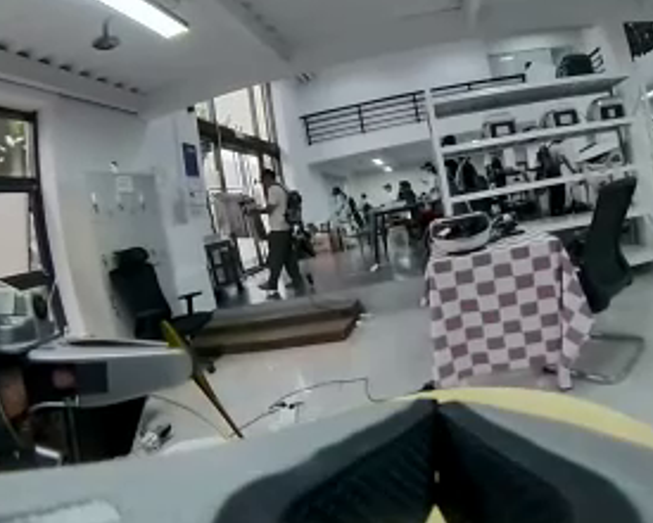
Question: Depth-wise, point x=174, y=307 or point x=210, y=181: which comes first?
Answer: Point x=174, y=307

Question: From the camera's point of view, is point x=378, y=65 or point x=222, y=139 farther away?
Answer: Point x=222, y=139

Question: Let me know whether point x=559, y=407 is farther from the camera than 0.9 ft. (Y/N)
Answer: Y

Question: Is point x=298, y=98 or is point x=647, y=134 the farther one from the camera?
Answer: Point x=298, y=98

Question: I need the actual distance from point x=210, y=181 to point x=378, y=65, not the on-screen one. Roughly is fine.
Answer: ~9 ft

Question: Checking: how far is point x=647, y=134 from point x=559, y=407? Roughly is fine.
Answer: ~12 ft

